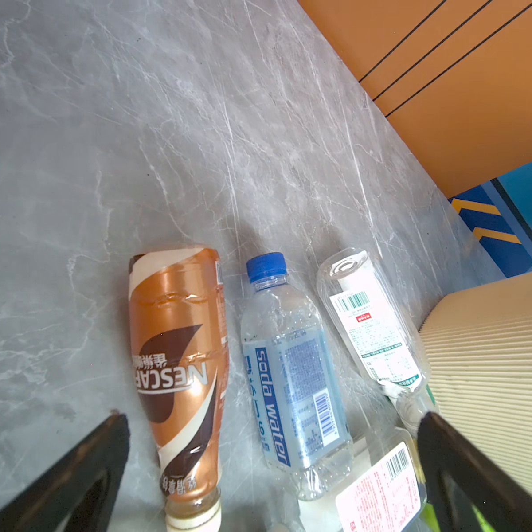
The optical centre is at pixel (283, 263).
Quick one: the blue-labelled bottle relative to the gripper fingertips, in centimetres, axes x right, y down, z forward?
(1.7, 4.2, 10.9)

